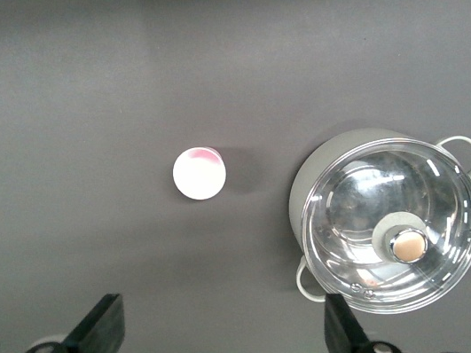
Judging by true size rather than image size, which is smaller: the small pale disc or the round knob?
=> the round knob
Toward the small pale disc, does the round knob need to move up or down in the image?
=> up
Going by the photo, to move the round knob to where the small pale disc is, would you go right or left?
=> left
